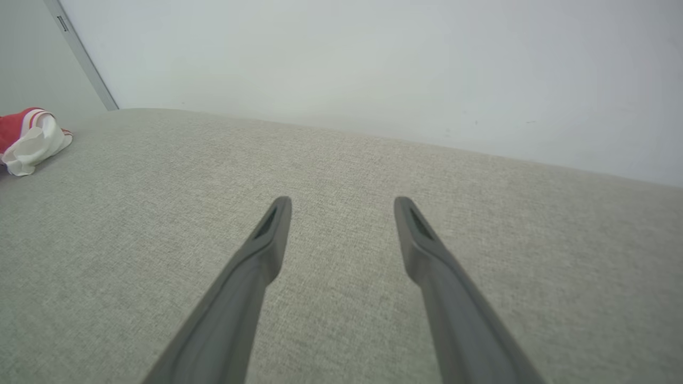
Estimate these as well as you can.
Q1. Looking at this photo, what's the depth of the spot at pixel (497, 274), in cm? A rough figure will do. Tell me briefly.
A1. The spot at pixel (497, 274) has a depth from the camera of 15cm.

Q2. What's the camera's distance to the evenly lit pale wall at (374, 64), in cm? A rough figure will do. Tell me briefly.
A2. The depth of the evenly lit pale wall at (374, 64) is 41cm.

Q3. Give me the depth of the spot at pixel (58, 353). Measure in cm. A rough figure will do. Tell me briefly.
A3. From the lens, the spot at pixel (58, 353) is about 13cm away.

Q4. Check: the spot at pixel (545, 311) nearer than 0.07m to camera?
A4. no

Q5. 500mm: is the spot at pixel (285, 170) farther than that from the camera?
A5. no

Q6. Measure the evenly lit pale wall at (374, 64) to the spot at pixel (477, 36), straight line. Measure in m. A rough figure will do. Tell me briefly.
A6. From the evenly lit pale wall at (374, 64) to the spot at pixel (477, 36) it is 0.15m.

